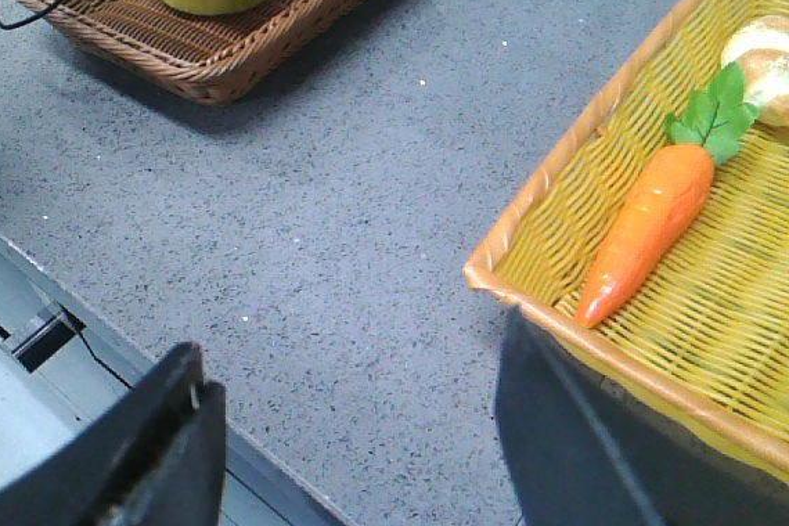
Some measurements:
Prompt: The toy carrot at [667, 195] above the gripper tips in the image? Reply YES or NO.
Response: YES

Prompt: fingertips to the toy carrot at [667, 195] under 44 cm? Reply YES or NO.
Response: YES

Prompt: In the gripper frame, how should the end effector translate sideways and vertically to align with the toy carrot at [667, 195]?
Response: right 17.9 cm and down 6.2 cm

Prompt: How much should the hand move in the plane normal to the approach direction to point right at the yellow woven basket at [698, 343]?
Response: right 18.2 cm and down 12.6 cm

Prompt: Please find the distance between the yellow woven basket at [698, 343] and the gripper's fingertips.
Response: approximately 30.8 cm

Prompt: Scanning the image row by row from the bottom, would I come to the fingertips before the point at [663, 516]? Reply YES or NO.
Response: NO

